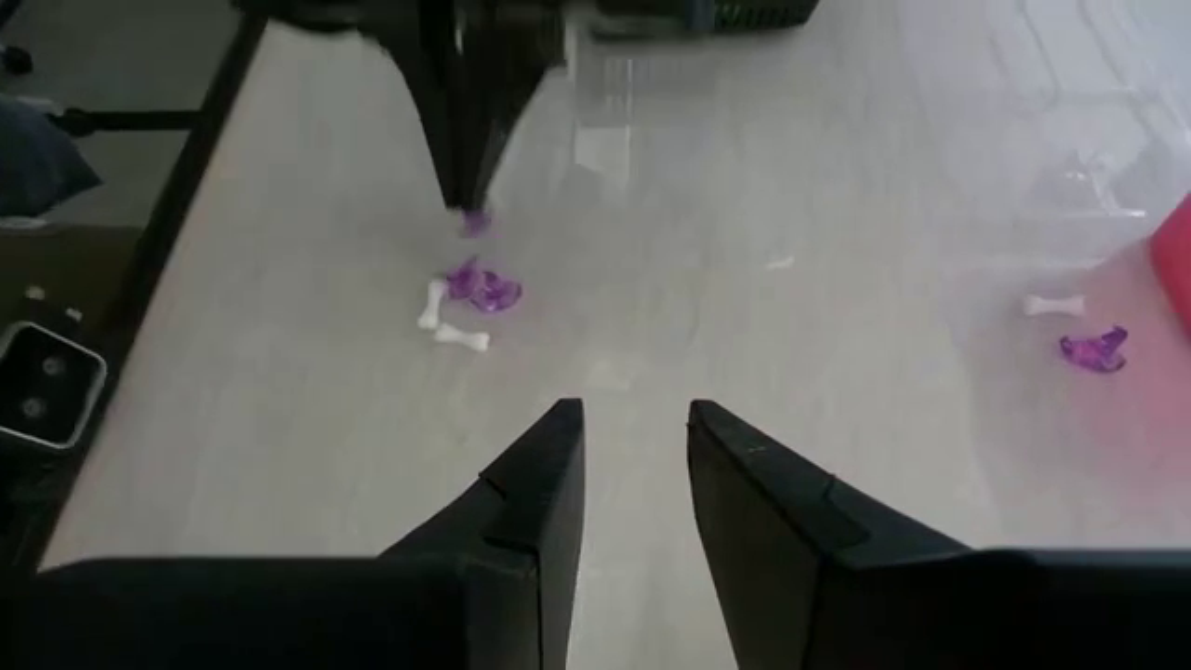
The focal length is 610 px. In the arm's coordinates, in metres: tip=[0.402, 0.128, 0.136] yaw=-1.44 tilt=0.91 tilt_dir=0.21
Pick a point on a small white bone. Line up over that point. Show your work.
Small white bone: at (449, 334)
Spot straight below the gripper: (659, 567)
Gap right in the image ≈ -0.089 m
Gap up in the image ≈ 0.100 m
Image right, in the arm's axes = (cos(yaw), sin(yaw)) = (cos(-1.44), sin(-1.44)) = (0.130, -0.991)
Image up, in the arm's axes = (-sin(yaw), cos(yaw)) = (0.991, 0.130)
Move = gap right × image right + gap up × image up = -0.089 × (0.130, -0.991) + 0.100 × (0.991, 0.130) = (0.088, 0.101) m
Goal = tip + move = (0.402, 0.128) + (0.088, 0.101) = (0.490, 0.229) m
Length of the move = √(0.088² + 0.101²) = 0.134 m
Lined up before the move (within 0.02 m)? 0.134 ≥ 0.02, so no
